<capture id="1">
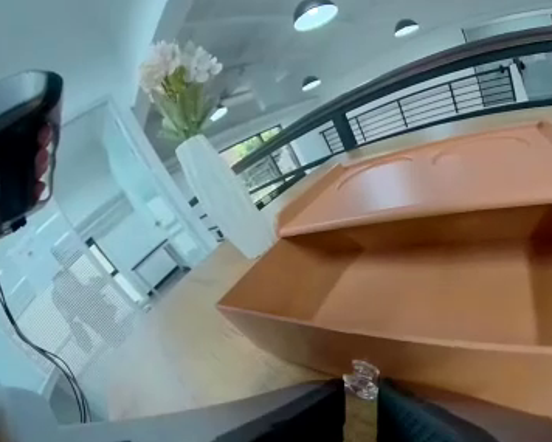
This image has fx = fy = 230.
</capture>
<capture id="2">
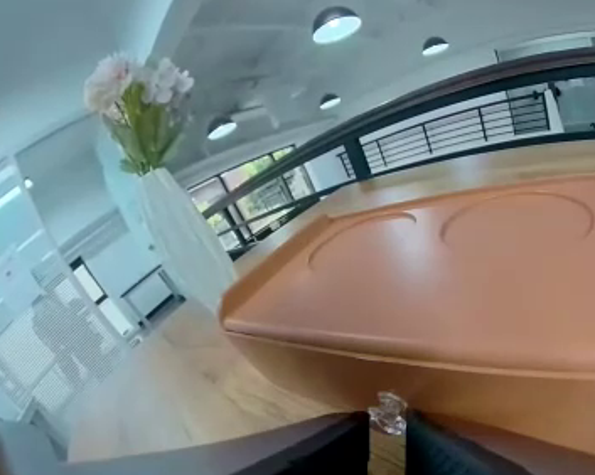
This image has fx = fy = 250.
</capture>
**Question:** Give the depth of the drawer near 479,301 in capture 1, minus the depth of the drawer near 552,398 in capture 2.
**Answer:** 0.07 m

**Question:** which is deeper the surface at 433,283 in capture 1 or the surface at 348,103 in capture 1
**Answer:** the surface at 348,103 in capture 1

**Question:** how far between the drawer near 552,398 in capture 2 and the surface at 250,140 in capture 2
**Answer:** approx. 6.26 m

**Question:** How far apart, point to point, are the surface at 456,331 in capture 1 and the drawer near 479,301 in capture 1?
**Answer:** approx. 0.03 m

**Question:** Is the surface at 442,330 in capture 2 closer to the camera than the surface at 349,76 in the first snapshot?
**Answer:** yes

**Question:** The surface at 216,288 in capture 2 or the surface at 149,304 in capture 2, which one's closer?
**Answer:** the surface at 216,288 in capture 2

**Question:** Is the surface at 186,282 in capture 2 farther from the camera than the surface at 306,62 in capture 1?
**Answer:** no

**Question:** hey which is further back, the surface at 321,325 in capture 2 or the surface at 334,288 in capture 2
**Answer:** the surface at 334,288 in capture 2

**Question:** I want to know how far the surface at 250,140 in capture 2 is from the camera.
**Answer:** approx. 5.81 m

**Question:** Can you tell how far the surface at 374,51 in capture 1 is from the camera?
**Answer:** approx. 4.80 m

